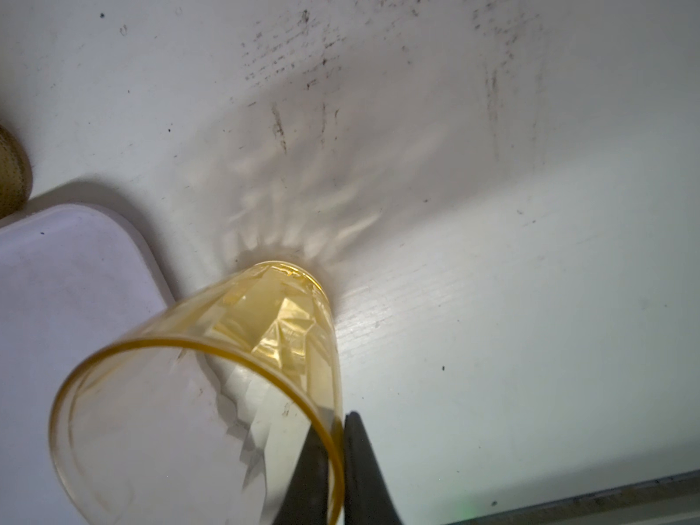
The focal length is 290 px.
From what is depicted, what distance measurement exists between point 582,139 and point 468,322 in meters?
0.094

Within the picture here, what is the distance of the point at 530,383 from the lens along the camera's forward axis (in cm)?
17.1

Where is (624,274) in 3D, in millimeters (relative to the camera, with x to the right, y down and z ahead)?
(133, 5, 150)

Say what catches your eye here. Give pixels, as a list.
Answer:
- amber glass (200,387)

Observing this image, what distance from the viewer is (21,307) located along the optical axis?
0.168 metres

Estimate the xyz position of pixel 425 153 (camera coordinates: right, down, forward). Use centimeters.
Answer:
(3.4, -4.7, 13.8)

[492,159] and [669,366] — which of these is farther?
[669,366]

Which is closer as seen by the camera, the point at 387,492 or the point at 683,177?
the point at 387,492

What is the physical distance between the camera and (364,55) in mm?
127

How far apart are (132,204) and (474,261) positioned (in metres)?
0.179

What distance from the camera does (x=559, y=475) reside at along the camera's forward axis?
0.189 meters

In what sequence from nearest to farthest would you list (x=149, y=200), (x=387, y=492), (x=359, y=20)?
(x=387, y=492), (x=359, y=20), (x=149, y=200)

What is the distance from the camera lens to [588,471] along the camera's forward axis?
0.187m

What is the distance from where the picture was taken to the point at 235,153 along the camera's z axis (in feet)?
0.463

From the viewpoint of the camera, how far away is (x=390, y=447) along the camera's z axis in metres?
0.190

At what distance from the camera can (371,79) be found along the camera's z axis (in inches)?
5.12

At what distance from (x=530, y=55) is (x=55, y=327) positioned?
284 millimetres

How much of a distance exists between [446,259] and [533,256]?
0.137ft
